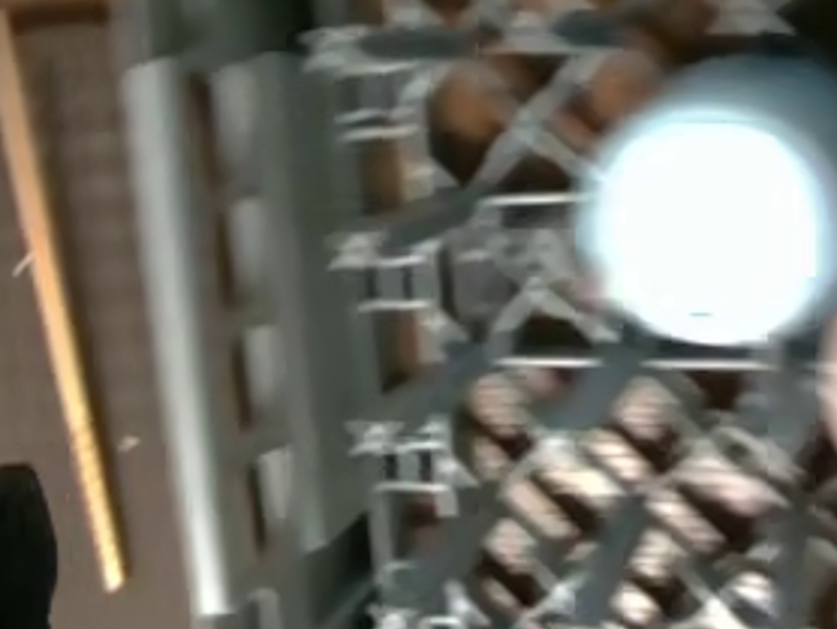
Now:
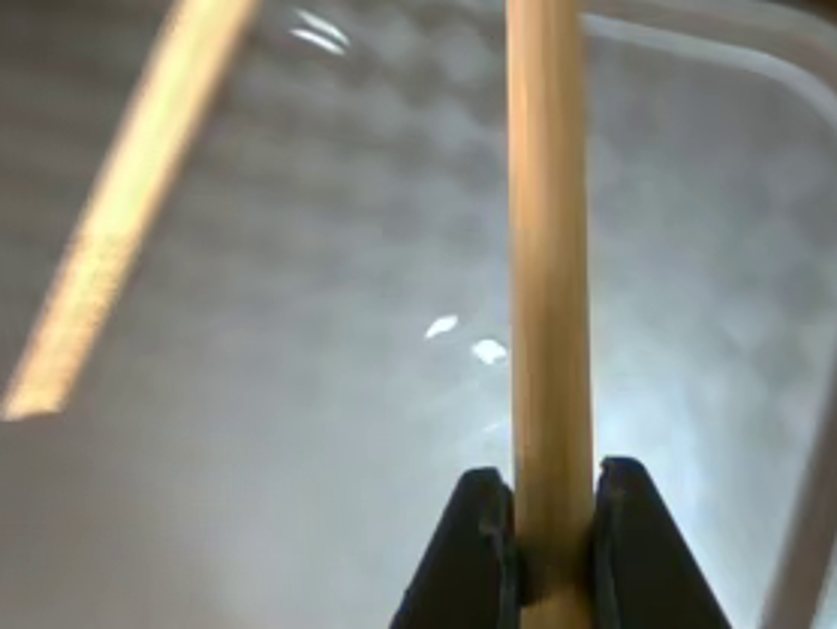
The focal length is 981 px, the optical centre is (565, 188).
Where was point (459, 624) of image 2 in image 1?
on the gripper
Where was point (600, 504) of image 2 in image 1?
on the gripper
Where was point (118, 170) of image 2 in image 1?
out of view
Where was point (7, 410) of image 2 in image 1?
out of view
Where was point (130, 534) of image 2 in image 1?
out of view
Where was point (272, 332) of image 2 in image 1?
out of view
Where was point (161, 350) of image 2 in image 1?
out of view
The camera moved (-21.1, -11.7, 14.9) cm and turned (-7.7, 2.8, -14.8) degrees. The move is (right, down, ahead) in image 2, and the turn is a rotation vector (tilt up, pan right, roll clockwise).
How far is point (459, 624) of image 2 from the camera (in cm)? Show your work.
In image 1: it moves with the camera, so can't triangulate
Depth ≈ 6.7 cm
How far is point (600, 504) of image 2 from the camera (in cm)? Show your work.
In image 1: it moves with the camera, so can't triangulate
Depth ≈ 9.1 cm
